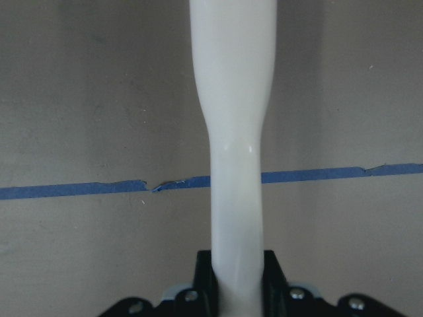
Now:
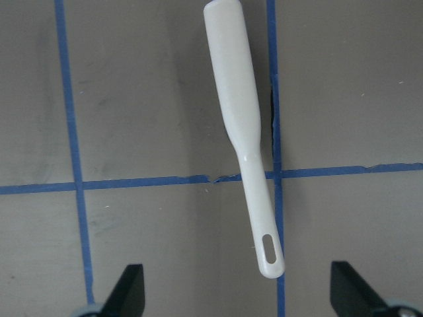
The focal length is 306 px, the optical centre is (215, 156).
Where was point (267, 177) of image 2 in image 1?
hidden
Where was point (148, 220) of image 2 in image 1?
[58, 244]
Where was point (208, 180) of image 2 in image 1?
[145, 188]
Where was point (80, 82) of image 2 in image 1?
out of view
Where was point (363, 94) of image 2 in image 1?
[370, 67]
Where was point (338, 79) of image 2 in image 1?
[337, 43]
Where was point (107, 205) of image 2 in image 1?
out of view
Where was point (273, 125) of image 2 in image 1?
hidden
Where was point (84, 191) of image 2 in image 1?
out of view
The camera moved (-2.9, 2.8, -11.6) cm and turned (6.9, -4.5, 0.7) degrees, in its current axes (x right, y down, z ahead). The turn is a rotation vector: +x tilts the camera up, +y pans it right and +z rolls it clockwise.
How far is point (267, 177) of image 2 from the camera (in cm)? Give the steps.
In image 1: hidden, so can't triangulate
Depth ≈ 36.9 cm
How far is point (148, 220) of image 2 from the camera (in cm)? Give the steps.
In image 1: (58, 244)
Lens distortion: small
Corrected for the turn = (58, 244) rotated by (-6.9, 4.5, -0.7) degrees = (83, 283)
Shift in x = 83 - 148 = -65 px
Pixels from centre = 83 - 215 = -132 px
Depth = (focal length × move right - pixels from centre × move ahead) / shift = (306 × (-2.9) - (-132) × (-11.6)) / (-65) = (-887.4 - 1531.2) / (-65) = -2418.6 / (-65) = 37.2 cm
